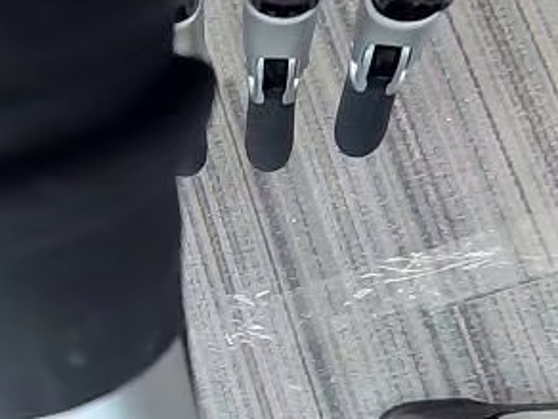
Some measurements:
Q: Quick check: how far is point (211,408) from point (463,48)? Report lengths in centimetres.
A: 44.7 centimeters
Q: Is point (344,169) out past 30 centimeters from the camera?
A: Yep
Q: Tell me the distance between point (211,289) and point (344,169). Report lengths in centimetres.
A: 19.0 centimeters
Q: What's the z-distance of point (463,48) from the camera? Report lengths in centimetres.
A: 63.1 centimeters
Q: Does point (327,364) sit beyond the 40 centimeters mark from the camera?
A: Yep
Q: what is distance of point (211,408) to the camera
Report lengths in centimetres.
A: 58.9 centimeters
